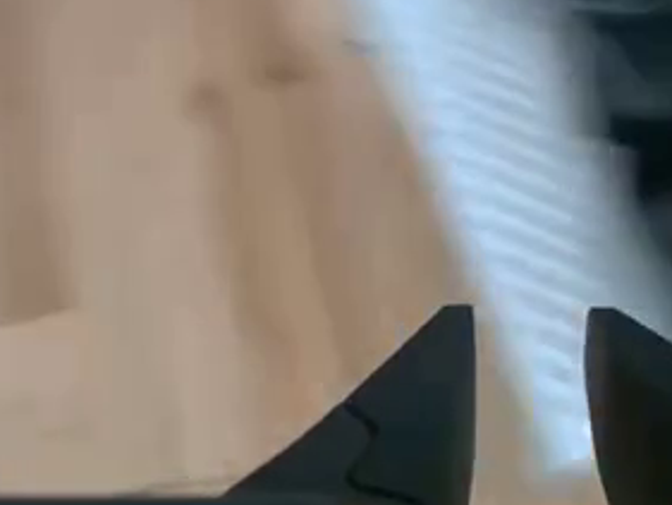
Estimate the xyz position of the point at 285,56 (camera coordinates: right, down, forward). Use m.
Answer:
(-0.032, -0.131, 0.524)

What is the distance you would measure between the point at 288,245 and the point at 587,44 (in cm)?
21.7

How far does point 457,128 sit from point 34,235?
0.920 feet

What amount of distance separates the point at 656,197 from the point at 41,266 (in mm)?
353

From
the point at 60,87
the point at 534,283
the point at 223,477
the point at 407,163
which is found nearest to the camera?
the point at 534,283

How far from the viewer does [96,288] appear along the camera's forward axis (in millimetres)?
482

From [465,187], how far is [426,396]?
0.26m

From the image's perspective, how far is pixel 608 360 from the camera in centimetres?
9.0

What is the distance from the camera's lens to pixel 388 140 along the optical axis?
49.7cm

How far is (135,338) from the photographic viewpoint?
0.47 metres

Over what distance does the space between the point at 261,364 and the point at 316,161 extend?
0.13m

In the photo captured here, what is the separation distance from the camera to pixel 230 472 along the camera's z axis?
0.44 meters

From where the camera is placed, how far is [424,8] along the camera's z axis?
0.37 m

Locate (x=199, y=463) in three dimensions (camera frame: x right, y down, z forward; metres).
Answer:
(-0.071, 0.113, 0.443)

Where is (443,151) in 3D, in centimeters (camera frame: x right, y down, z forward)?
(4.8, -4.4, 34.0)

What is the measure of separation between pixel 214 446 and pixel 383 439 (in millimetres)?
392

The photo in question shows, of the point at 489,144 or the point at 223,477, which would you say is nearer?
the point at 489,144

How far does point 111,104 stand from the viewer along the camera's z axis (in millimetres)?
523

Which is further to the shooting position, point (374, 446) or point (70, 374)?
point (70, 374)

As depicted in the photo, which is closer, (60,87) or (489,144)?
(489,144)

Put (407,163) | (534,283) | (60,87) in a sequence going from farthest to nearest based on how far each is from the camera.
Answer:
(60,87), (407,163), (534,283)

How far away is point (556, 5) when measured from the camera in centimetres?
36.1

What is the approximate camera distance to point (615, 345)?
9.0cm
